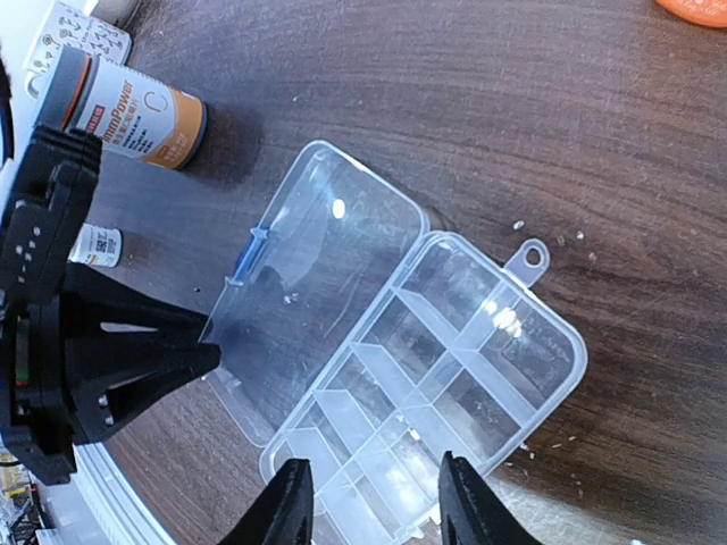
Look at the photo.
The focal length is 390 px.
**So which is further, the spot at [406, 122] or the spot at [89, 228]?**
That would be the spot at [89, 228].

**distance from camera to the grey-capped bottle at [125, 112]?**
6.9 inches.

**the spot at [300, 285] further from lens than the spot at [187, 259]**
no

**What's the distance from my viewpoint to the spot at [276, 301]?**
6.9 inches.

**the depth at the spot at [532, 170]?**
I'd estimate 4.8 inches.

**Give me the range from the camera to the spot at [609, 40].**
4.3 inches from the camera.

